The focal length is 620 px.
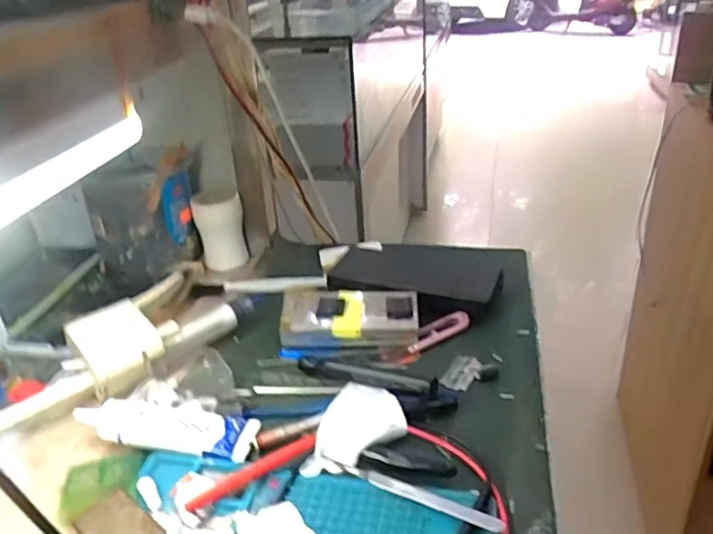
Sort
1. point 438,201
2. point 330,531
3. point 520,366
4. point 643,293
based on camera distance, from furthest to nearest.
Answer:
point 438,201 → point 643,293 → point 520,366 → point 330,531

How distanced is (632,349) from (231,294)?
40.45 inches

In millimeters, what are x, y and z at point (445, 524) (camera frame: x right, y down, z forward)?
(55, 159, 382)

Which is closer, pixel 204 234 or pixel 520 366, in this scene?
pixel 520 366

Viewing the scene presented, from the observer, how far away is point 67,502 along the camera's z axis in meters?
0.42

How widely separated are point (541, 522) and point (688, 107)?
0.95 m

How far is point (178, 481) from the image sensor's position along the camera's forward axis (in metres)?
0.43

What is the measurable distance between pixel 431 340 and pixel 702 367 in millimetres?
773

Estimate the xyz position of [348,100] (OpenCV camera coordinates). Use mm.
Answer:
(-17, -363, 1344)

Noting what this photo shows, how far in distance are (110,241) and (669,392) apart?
1.13 m

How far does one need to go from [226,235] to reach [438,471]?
0.37 meters

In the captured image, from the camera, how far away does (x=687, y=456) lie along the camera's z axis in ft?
3.96

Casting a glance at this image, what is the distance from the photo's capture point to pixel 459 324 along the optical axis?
565 millimetres

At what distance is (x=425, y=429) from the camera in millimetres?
457

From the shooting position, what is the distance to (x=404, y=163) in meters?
2.43

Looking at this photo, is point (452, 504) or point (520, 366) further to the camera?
point (520, 366)

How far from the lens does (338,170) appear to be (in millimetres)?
1318

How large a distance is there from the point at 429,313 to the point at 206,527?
0.29 m

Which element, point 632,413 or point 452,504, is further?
point 632,413

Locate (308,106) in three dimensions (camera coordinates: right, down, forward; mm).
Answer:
(-106, -356, 1366)

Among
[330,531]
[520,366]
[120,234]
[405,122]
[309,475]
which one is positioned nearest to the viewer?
[330,531]

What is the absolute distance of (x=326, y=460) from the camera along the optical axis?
44.1 cm

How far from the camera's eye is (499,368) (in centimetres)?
51.3
